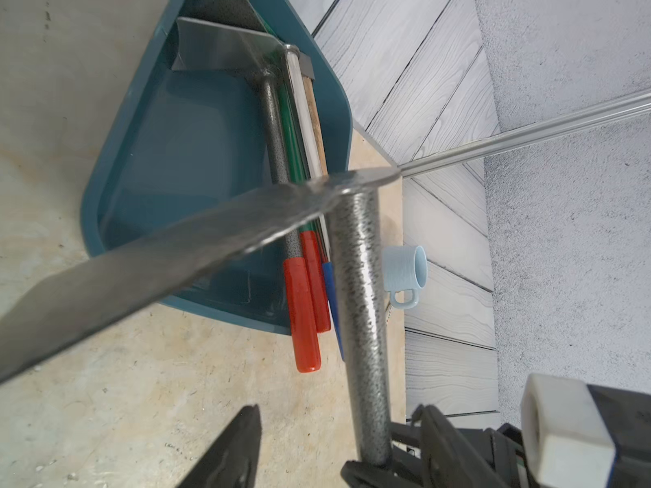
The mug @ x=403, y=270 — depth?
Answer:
Approximately 0.566 m.
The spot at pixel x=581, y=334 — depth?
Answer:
Approximately 0.519 m.
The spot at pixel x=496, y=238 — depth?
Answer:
Approximately 0.638 m.
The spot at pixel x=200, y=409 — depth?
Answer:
Approximately 0.273 m.
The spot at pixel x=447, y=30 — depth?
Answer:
Approximately 0.433 m.
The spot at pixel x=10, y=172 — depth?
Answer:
Approximately 0.193 m.
